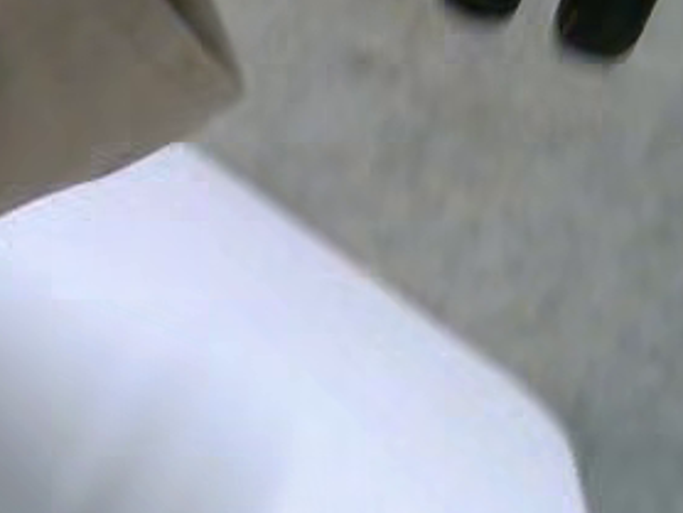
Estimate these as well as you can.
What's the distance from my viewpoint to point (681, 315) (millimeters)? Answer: 628
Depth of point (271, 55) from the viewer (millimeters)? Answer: 601
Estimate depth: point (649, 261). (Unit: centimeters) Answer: 62
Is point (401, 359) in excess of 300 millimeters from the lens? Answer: yes
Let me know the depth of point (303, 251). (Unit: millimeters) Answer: 602
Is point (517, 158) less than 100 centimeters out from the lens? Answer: yes
